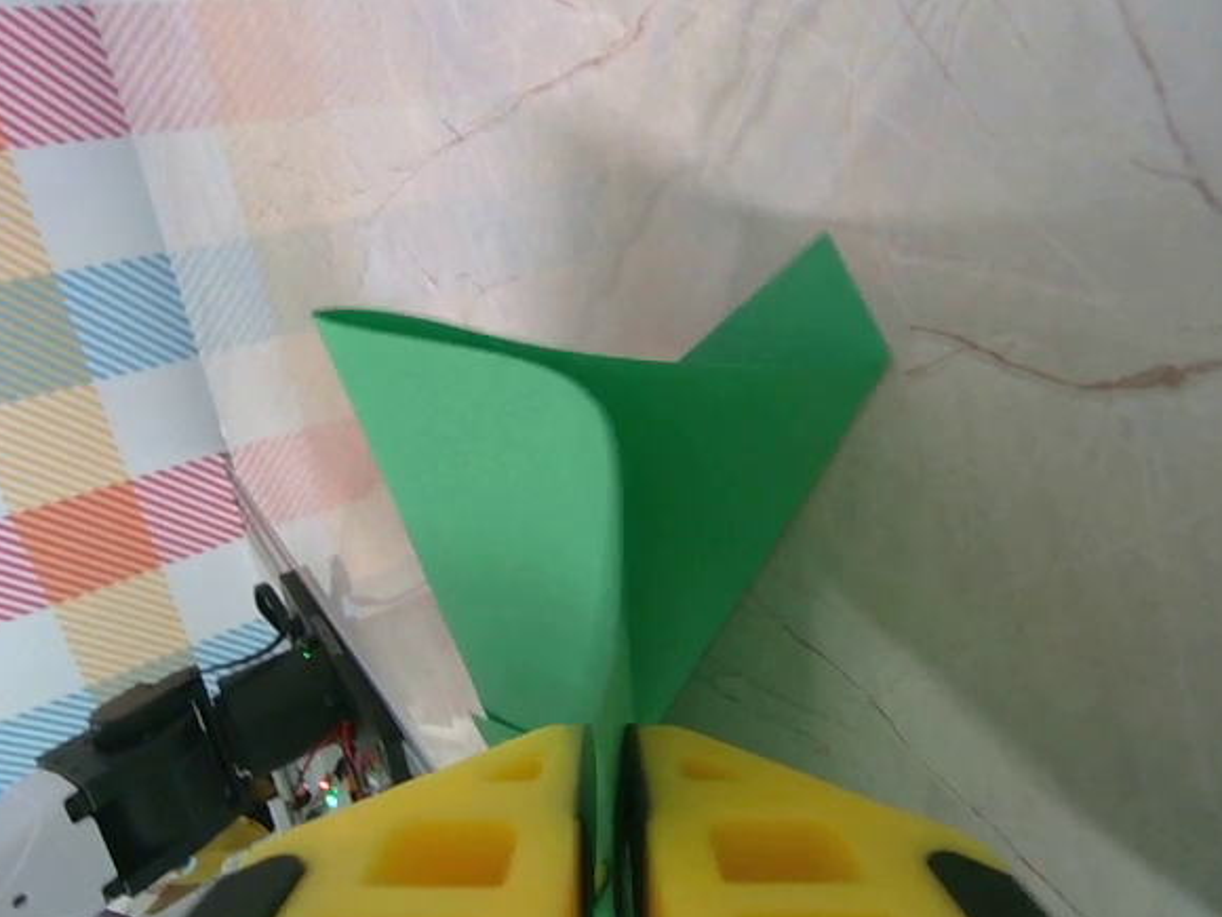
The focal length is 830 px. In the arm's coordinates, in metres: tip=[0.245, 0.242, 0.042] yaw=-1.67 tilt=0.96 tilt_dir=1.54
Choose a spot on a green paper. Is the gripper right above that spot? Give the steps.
Green paper: pixel (595, 504)
Where the gripper would land: (831, 640)
Error right in the picture ≈ -0.019 m
Error up in the picture ≈ 0.020 m
Picture right, in the arm's axes = (cos(yaw), sin(yaw)) = (cos(-1.67), sin(-1.67)) = (-0.099, -0.995)
Picture up, in the arm's axes = (-sin(yaw), cos(yaw)) = (0.995, -0.099)
Move = error right × picture right + error up × picture up = -0.019 × (-0.099, -0.995) + 0.020 × (0.995, -0.099) = (0.022, 0.017) m
New position = tip + move = (0.245, 0.242) + (0.022, 0.017) = (0.267, 0.259) m
Distance to move = √(0.022² + 0.017²) = 0.028 m
Lined up (within 0.02 m)? 0.028 ≥ 0.02, so no
